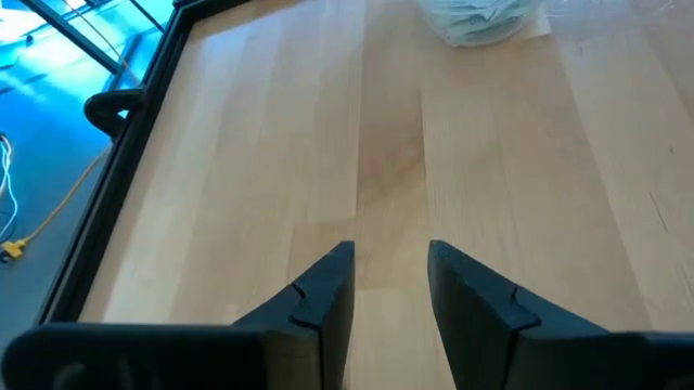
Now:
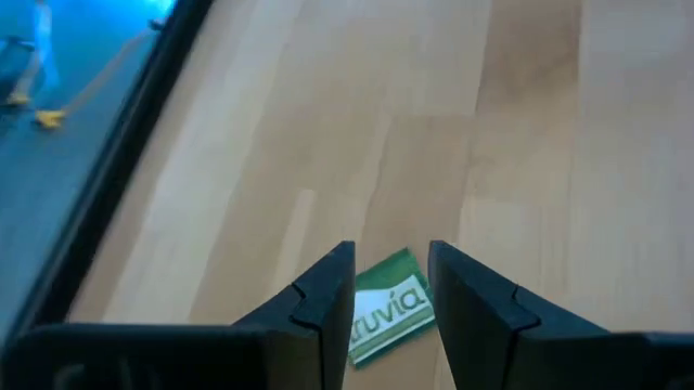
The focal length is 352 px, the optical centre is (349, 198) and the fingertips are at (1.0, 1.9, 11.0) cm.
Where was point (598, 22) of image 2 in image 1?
[434, 123]
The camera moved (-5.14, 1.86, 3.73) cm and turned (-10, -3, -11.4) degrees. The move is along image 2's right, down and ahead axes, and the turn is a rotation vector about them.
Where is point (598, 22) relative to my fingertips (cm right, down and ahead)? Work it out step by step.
Same point in image 1: (434, 123)
Lens distortion: small
Corrected for the turn = (434, 123) rotated by (10, 3, 11.4) degrees = (479, 76)
Shift in x = 479 - 598 = -119 px
Pixels from centre = 479 - 349 = 130 px
Depth = (focal length × move right - pixels from centre × move ahead) / shift = (352 × (-5.14) - 130 × 3.73) / (-119) = (-1809.28 - 484.9) / (-119) = -2294.18 / (-119) = 19.3 cm
Right of the camera ≈ 13.8 cm
Down from the camera ≈ -9.8 cm
Offset = (right, down, depth) - fingertips = (13.8, -9.8, 19.3) - (1.0, 1.9, 11.0) = (12.8, -11.7, 8.3) cm
Is that point where the fingertips would close? no
